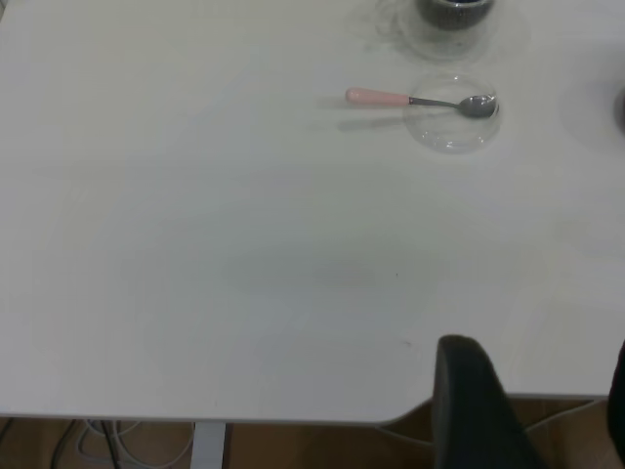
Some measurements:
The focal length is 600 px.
Of the point at (455, 100) and the point at (300, 438), the one nearer the lens is the point at (455, 100).
The distance from the camera to the point at (488, 127) is 554 millimetres.
The 3D distance between the point at (455, 100) and the point at (532, 296) comes to 202 millimetres.
From the lens, the point at (78, 37) is about 615 millimetres away.
Between the point at (542, 83) and the point at (532, 296), the more distant from the lens is the point at (542, 83).
Judging by eye, the point at (313, 218) is 521 millimetres from the camera.
Going straight from the point at (313, 218) to the point at (300, 438) covers 731 millimetres.
